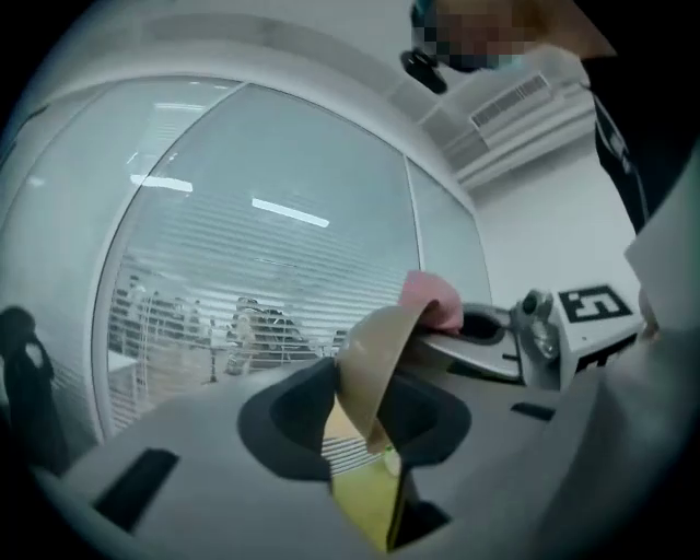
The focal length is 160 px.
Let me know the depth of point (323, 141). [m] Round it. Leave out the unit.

0.60

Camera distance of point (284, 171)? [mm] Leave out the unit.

479

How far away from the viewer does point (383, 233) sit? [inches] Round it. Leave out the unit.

25

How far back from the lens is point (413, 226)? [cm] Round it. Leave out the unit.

75

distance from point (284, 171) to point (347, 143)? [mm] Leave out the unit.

408

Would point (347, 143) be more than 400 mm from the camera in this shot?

yes

